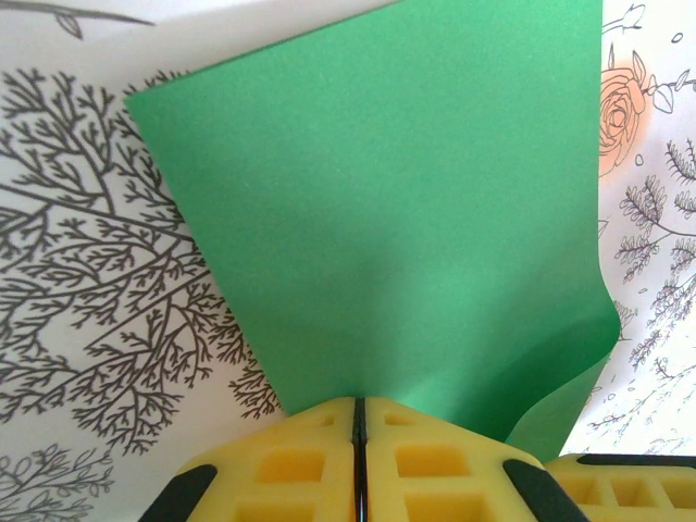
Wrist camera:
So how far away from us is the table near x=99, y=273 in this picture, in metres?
roughly 0.060 metres
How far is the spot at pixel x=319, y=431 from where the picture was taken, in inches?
roughly 2.9 inches
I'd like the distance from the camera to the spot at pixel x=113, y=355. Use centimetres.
roughly 6.4 centimetres
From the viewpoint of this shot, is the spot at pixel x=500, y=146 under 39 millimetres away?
no
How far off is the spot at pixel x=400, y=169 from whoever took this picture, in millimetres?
roughly 77 millimetres
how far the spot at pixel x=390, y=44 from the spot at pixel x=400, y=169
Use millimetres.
roughly 21 millimetres
